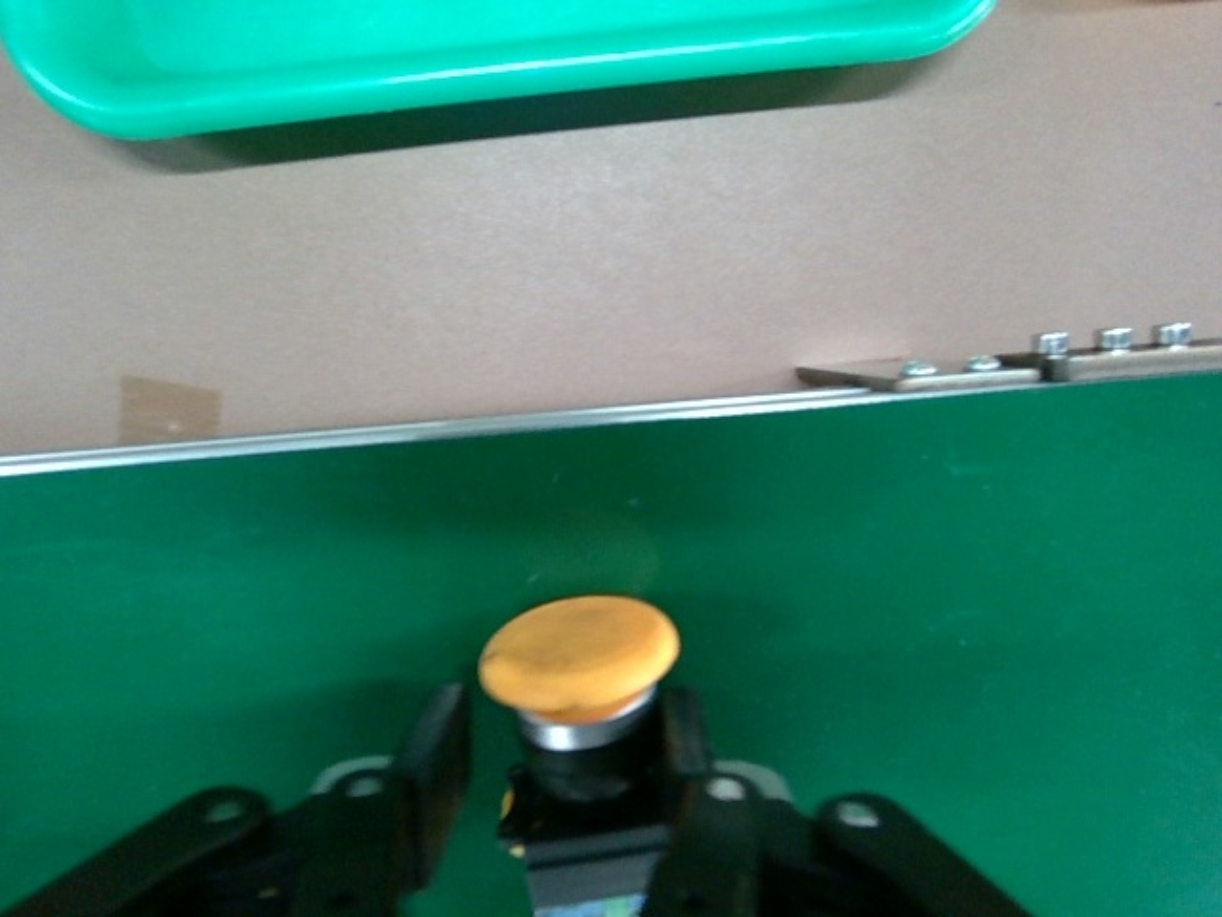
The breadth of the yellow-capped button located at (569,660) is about 3.7 cm.
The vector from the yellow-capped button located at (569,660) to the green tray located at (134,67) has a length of 19.5 cm.
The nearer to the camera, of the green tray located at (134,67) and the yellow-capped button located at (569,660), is the yellow-capped button.
